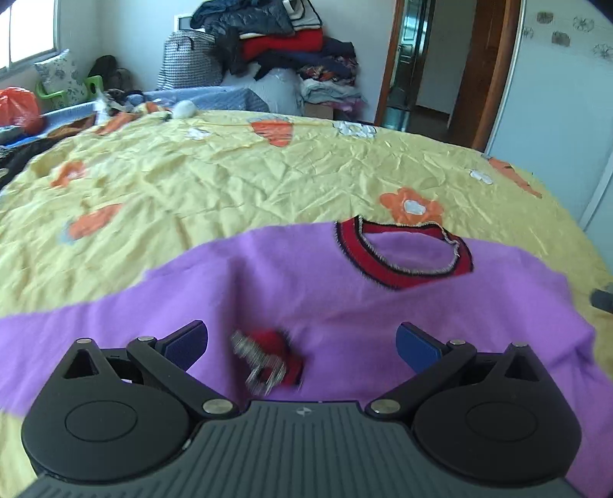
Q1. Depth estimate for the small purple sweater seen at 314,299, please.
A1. 0.239 meters.

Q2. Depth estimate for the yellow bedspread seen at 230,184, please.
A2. 0.371 meters.

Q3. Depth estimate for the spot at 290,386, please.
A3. 0.185 meters.

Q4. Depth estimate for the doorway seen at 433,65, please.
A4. 2.943 meters.

